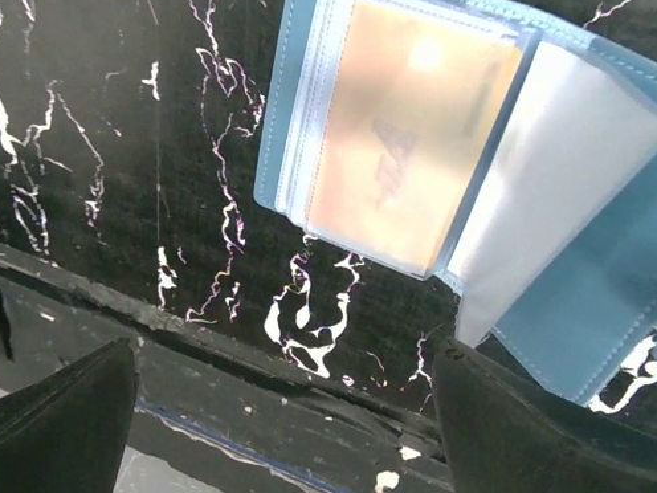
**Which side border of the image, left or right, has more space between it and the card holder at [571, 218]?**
left

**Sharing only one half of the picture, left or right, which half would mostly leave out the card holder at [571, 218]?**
left

